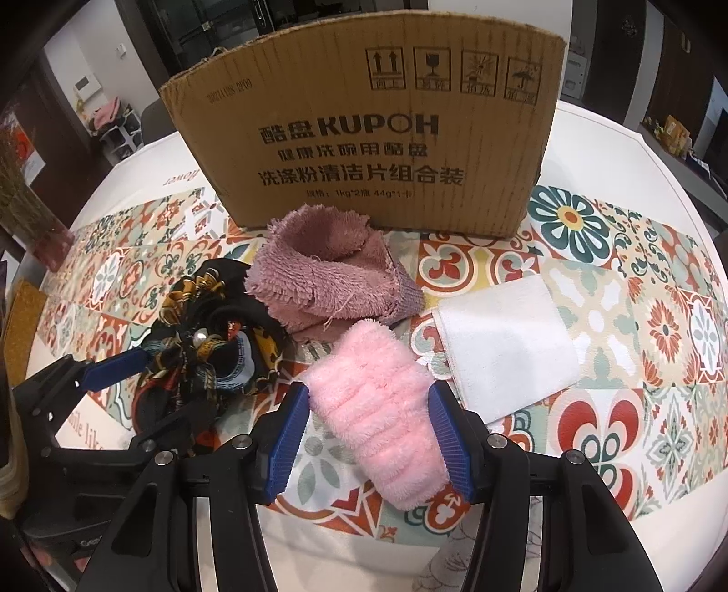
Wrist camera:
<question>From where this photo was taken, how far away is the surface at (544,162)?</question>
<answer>22.4 centimetres</answer>
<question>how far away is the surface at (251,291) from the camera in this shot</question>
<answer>10.3 centimetres</answer>
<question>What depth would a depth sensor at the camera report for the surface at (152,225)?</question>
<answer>27.7 centimetres</answer>
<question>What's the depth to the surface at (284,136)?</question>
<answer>13.4 centimetres</answer>
